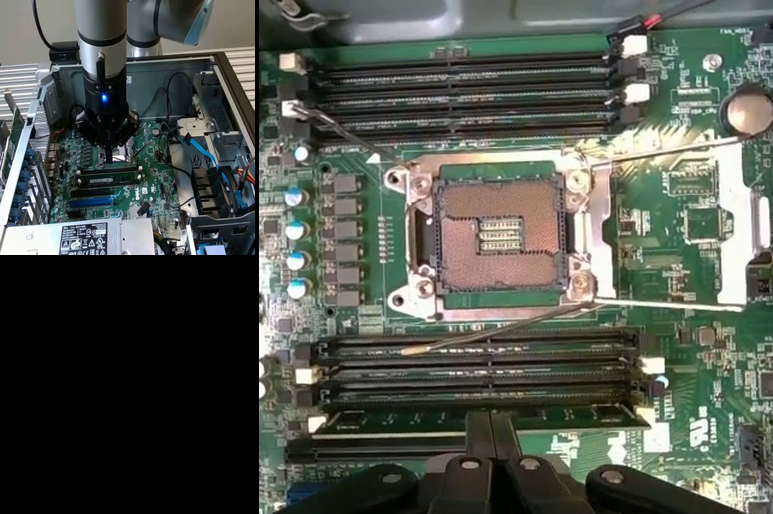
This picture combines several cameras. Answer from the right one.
### I'd like to know the width of the empty CPU socket near [488, 237]. No need to be exact.
58 mm

